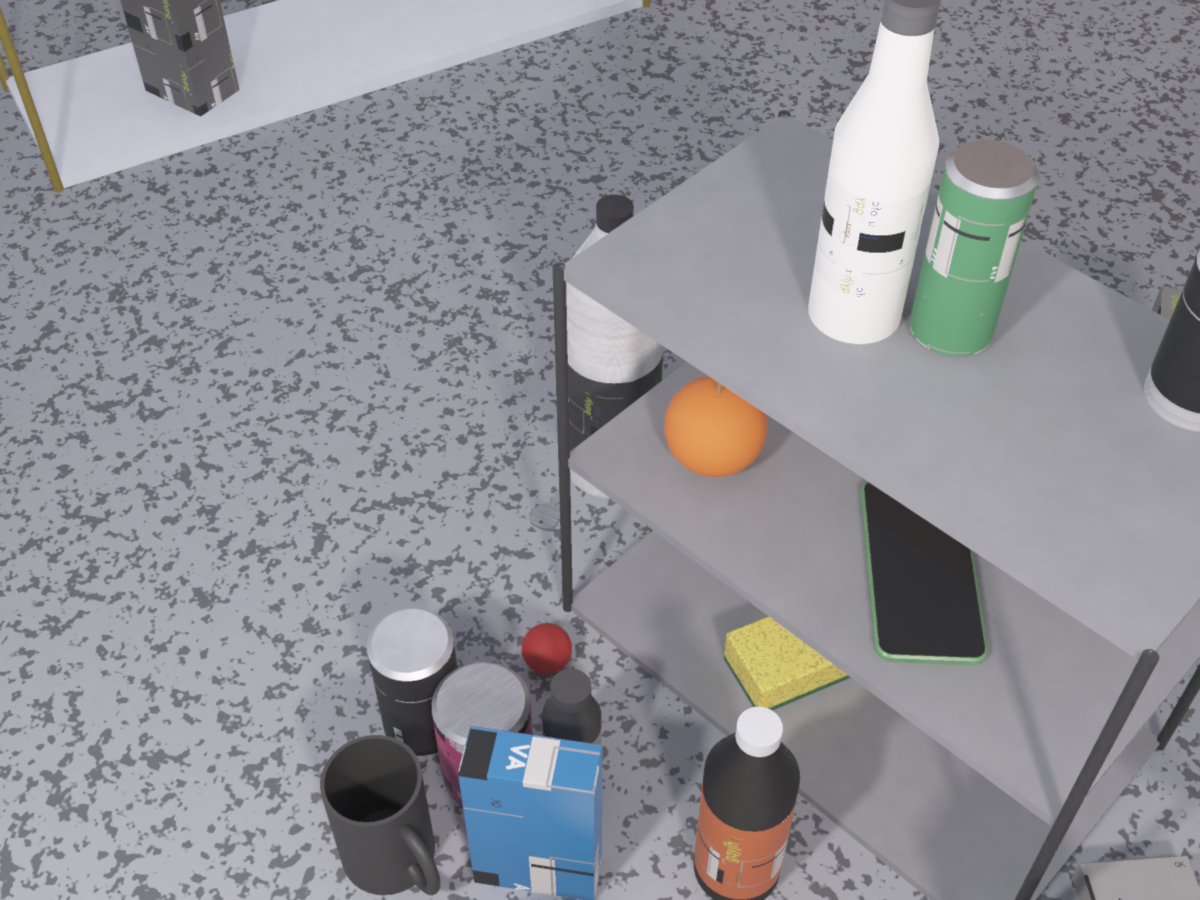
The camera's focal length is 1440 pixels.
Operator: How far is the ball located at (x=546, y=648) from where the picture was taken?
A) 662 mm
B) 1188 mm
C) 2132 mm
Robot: B) 1188 mm
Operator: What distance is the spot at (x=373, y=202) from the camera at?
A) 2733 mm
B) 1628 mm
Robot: B) 1628 mm
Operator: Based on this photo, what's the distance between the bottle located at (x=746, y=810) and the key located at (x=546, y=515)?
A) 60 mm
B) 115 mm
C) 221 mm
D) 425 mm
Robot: D) 425 mm
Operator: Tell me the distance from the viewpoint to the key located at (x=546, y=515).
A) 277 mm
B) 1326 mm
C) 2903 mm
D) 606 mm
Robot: B) 1326 mm
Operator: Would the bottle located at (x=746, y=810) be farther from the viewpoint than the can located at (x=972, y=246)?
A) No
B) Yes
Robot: B) Yes
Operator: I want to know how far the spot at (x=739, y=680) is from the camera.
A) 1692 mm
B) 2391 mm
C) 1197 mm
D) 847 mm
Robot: C) 1197 mm
